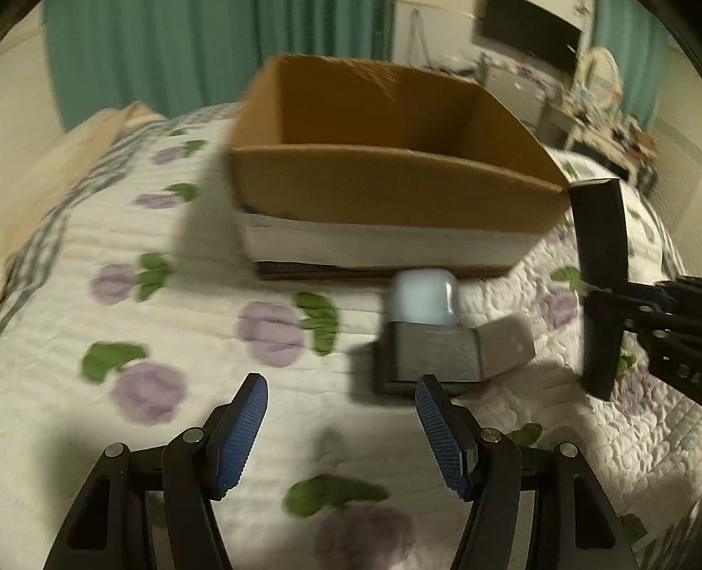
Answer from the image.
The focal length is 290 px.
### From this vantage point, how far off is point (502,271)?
~22.5 cm

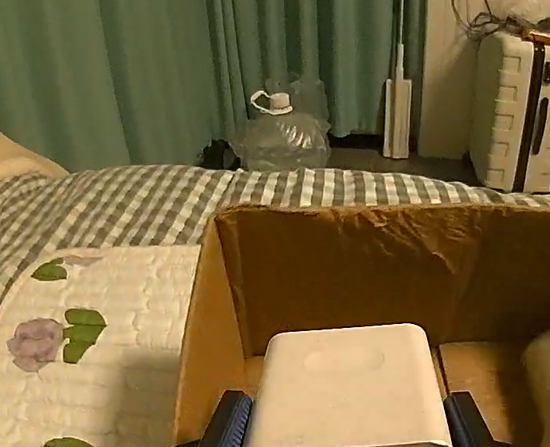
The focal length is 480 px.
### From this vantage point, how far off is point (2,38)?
~94.5 cm

